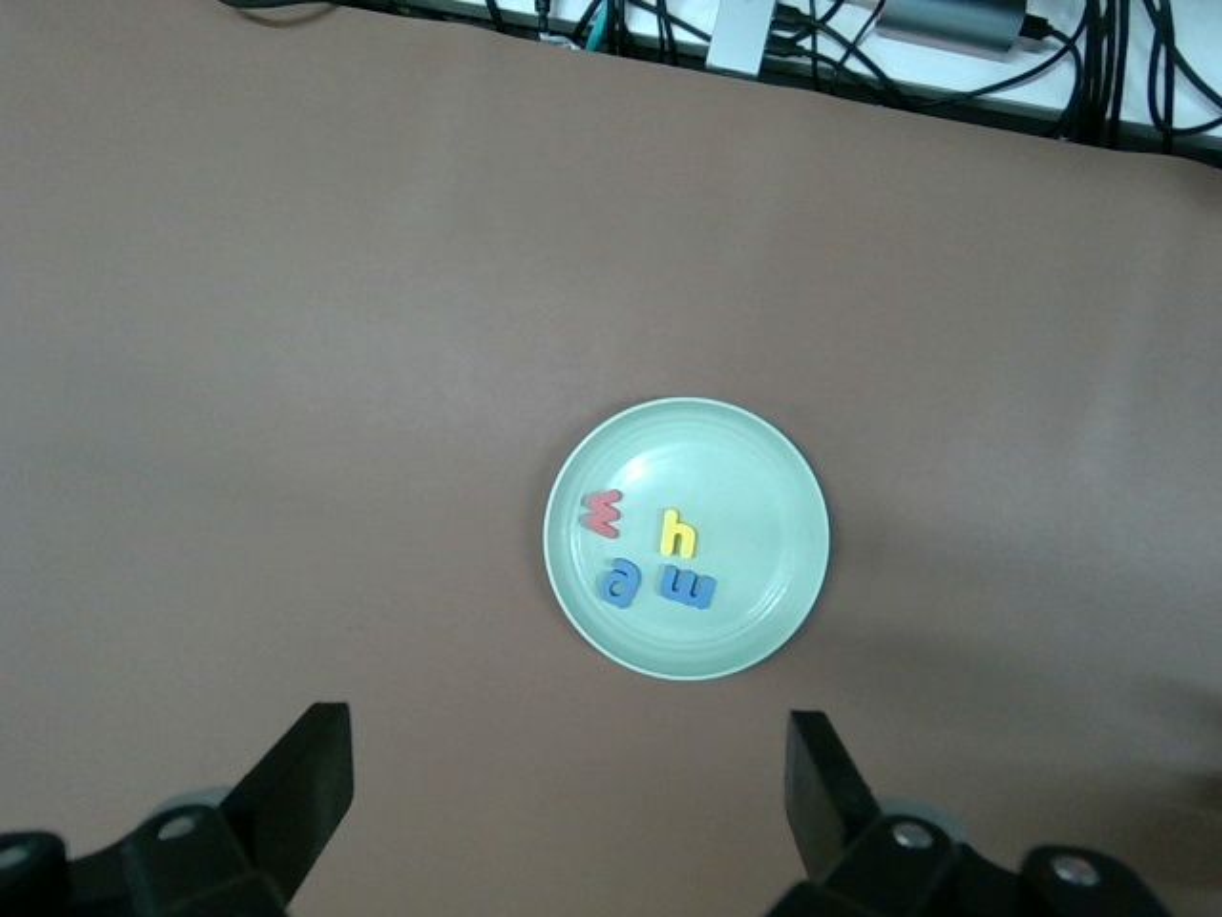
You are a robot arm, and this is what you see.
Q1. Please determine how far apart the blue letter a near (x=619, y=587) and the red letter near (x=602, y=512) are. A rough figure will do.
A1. It's about 6 cm.

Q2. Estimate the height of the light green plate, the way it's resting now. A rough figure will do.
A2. It's 2 cm tall.

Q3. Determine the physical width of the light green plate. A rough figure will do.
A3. Probably around 20 cm.

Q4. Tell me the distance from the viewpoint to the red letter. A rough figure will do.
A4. It's 54 cm away.

